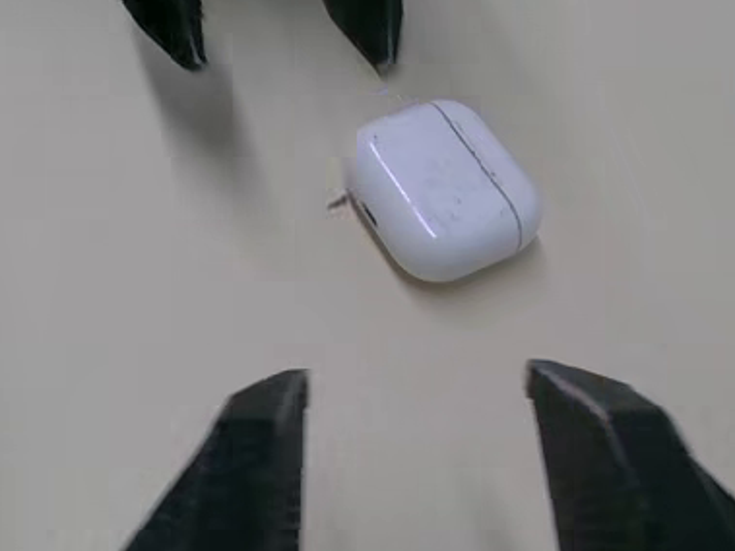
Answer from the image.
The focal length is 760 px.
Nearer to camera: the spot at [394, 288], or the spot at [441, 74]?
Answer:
spot at [394, 288]
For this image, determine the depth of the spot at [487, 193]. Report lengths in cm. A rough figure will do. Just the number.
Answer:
21
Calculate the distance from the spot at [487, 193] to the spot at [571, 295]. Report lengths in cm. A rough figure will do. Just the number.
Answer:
4
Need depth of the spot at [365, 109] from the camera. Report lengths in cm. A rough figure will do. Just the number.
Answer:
24
